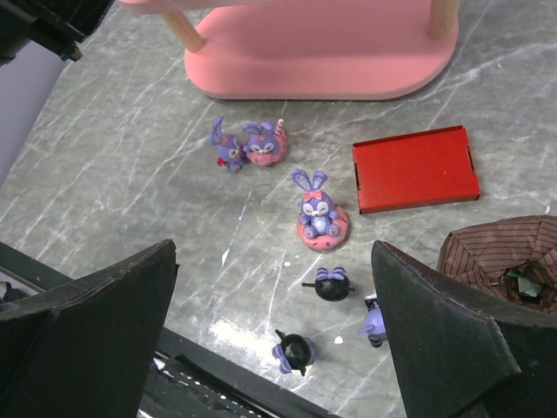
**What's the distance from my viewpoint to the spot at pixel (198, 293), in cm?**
45 cm

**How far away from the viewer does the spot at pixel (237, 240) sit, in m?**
0.46 m

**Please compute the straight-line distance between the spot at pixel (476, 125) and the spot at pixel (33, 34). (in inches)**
18 in

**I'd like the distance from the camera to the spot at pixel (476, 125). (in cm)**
40 cm

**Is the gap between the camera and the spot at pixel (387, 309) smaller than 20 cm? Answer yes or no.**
Yes

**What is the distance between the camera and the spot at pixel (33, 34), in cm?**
28 cm

